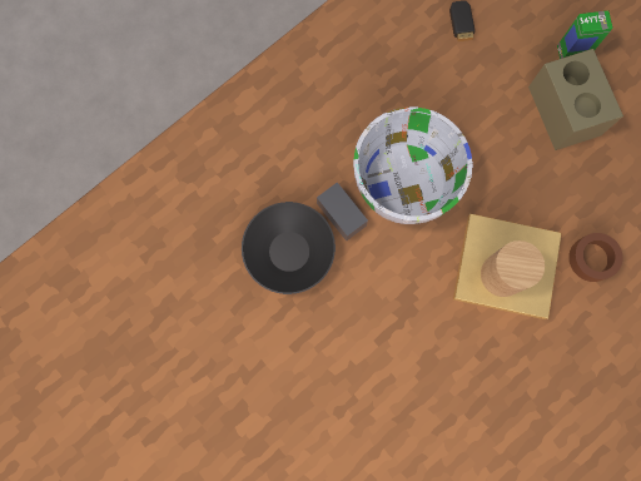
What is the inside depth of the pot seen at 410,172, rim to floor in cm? 6.2
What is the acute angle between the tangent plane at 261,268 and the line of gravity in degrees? 48
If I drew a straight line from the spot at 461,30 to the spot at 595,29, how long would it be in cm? 13.6
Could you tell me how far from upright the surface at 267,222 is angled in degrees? 47
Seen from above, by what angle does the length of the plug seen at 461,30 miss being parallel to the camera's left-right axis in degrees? 82
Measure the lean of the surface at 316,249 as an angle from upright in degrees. 50
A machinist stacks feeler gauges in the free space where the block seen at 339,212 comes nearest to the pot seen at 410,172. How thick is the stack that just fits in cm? 1.0
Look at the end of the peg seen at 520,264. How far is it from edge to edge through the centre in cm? 4.5
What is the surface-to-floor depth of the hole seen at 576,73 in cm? 3.1
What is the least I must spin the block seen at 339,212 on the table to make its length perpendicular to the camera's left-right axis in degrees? 36
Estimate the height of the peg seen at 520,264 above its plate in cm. 6.3
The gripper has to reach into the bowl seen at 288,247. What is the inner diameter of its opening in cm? 9.0
